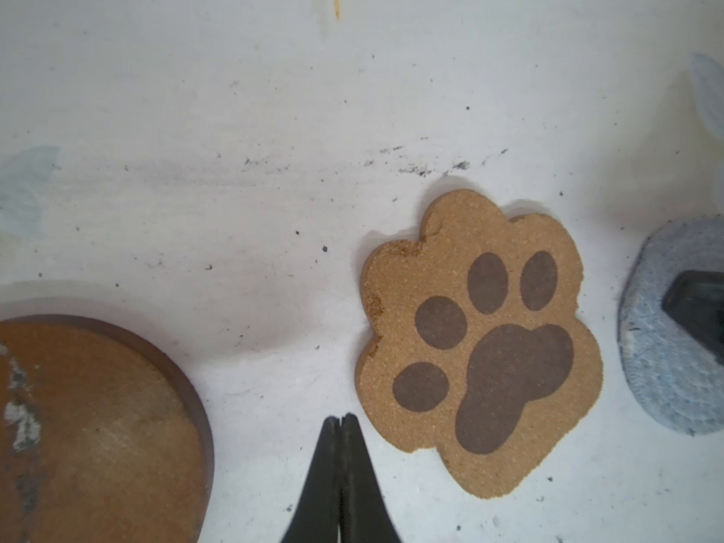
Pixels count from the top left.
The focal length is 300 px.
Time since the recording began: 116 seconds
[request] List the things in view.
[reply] A paw-shaped mat, a brown round object, a grey-blue round object, dark gripper tips and a white surface.
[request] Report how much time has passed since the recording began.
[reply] 116 seconds.
[request] Let me know the depth of the spot at (478,407). Report lengths in cm. No need to be exact. Digits only.
[reply] 14
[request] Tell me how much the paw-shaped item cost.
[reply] I can't tell its price from the photo.
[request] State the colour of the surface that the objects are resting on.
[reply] The surface is white or off-white.
[request] Is it the grey-blue woven round at (689,358) or the tan paw-print at (477,339) that's farther from the camera?
[reply] grey-blue woven round
